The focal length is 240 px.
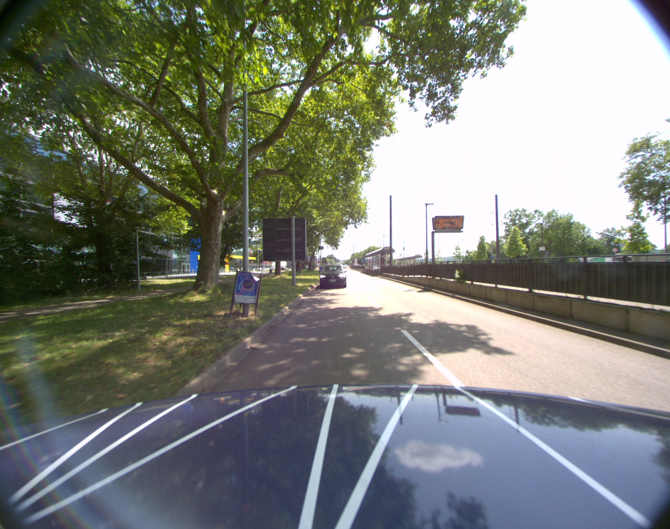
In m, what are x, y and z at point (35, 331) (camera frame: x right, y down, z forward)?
(-7.58, 1.61, 5.92)

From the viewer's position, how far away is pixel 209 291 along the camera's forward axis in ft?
32.2

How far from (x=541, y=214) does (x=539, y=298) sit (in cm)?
7108

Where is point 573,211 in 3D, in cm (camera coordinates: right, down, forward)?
(5731, -1335, 5693)

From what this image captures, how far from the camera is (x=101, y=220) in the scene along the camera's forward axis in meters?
18.5

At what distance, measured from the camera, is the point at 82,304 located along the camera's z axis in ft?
40.4

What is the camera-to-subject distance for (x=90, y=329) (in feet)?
18.1

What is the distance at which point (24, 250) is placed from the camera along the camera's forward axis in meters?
11.6

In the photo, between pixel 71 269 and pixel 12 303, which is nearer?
pixel 12 303

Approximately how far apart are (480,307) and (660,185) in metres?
25.6

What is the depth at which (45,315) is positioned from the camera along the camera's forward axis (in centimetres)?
908

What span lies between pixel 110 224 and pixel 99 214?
86cm

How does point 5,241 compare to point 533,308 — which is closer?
point 533,308

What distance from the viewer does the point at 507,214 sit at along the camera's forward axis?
62.7 metres

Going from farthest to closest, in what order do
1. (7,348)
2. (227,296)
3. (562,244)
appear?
(562,244)
(227,296)
(7,348)

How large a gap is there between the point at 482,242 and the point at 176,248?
62.3 metres

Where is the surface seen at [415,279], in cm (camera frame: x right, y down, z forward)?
(532, 84, 1581)

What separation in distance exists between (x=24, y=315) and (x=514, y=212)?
8456cm

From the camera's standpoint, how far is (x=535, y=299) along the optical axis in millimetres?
6313

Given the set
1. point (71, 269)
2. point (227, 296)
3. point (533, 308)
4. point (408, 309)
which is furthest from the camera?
point (71, 269)

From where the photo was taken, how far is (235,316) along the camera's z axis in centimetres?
664

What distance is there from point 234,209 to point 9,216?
12283mm

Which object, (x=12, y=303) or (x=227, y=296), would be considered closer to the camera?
(x=227, y=296)
